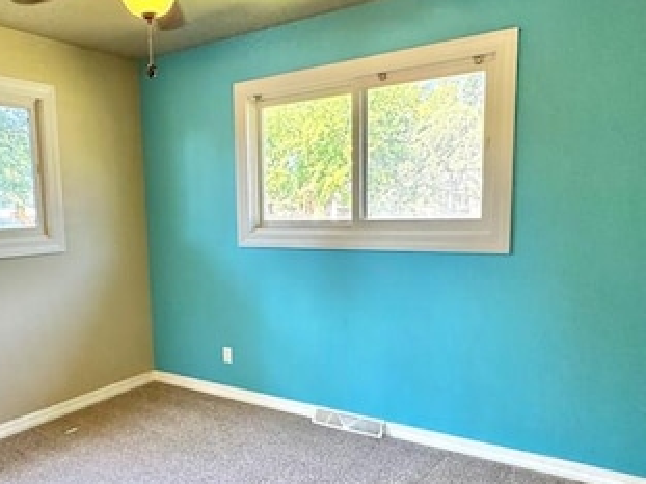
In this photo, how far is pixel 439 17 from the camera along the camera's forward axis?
296 cm

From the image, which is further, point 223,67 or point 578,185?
point 223,67

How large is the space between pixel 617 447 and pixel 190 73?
3243mm

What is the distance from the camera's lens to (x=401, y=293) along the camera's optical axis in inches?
124

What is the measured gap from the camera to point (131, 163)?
3.94 metres

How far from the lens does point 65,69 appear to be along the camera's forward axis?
343cm

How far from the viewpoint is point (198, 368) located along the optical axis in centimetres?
395

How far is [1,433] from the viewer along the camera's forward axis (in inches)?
119

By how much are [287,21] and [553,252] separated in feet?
6.45

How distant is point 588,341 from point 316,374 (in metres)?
1.50

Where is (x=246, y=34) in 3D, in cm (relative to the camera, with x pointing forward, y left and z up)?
(354, 51, 129)

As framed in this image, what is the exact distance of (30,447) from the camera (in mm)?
2895

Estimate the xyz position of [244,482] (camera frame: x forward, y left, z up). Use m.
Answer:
(2.58, 0.40, -1.17)

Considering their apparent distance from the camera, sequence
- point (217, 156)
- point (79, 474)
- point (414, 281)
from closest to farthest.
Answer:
point (79, 474)
point (414, 281)
point (217, 156)

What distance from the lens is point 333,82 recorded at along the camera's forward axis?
3.29m

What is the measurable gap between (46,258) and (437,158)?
243cm

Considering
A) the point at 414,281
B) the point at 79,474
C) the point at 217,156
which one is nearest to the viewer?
the point at 79,474

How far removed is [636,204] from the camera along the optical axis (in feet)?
8.41

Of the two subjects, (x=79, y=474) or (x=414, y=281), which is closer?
(x=79, y=474)

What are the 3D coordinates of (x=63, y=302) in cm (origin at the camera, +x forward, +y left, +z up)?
(344, 173, -40)

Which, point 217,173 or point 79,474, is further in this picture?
point 217,173

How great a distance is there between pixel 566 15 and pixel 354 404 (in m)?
2.23

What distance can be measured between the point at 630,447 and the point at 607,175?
1.21 m
